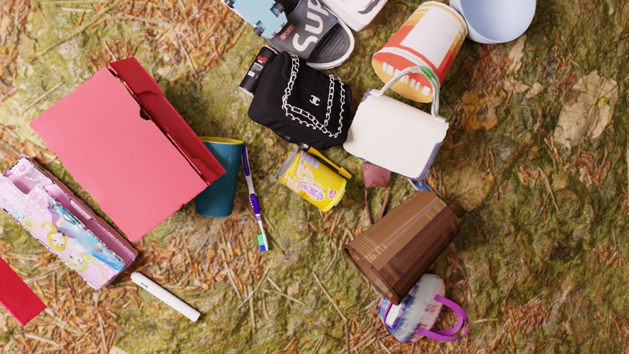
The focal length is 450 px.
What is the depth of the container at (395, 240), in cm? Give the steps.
Edges: (366, 279), (449, 207)
Real size ~ 18.9 cm
Size in the image = sqrt((449 - 366)**2 + (279 - 207)**2) = 110 px
Depth = focal length * real size / size in the image = 450 * 18.9 / 110 = 77.3 cm
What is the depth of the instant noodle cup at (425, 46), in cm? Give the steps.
Edges: (444, 3), (394, 91)
Real size ~ 16.8 cm
Size in the image = sqrt((444 - 394)**2 + (91 - 3)**2) = 101 px
Depth = focal length * real size / size in the image = 450 * 16.8 / 101 = 74.9 cm
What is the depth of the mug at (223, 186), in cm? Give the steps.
Edges: (221, 137), (215, 217)
Real size ~ 13.0 cm
Size in the image = sqrt((221 - 215)**2 + (217 - 137)**2) = 80 px
Depth = focal length * real size / size in the image = 450 * 13.0 / 80 = 73.1 cm
